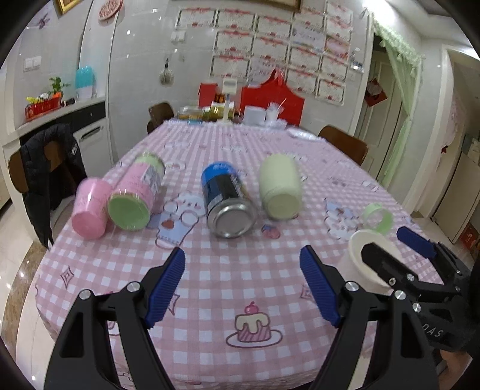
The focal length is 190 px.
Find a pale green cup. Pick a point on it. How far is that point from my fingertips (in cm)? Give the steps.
Where the fingertips would meet: pixel (241, 249), depth ≈ 13.1 cm
Pale green cup: pixel (280, 190), depth ≈ 25.9 cm
Forward = object depth - fingertip depth = 25.9 - 13.1 = 12.8 cm
Right of the fingertips ≈ 5.6 cm
Down from the fingertips ≈ -4.9 cm
Total distance = sqrt(forward^2 + right^2 + down^2) = sqrt(12.8^2 + 5.6^2 + (-4.9)^2) = 14.8 cm
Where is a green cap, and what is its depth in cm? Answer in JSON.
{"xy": [135, 196], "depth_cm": 19.9}
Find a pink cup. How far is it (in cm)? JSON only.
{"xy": [90, 211], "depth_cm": 17.6}
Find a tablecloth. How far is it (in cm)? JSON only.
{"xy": [228, 270], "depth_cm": 20.5}
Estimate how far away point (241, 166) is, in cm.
44.9
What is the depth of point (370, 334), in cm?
13.3
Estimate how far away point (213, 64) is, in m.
1.016
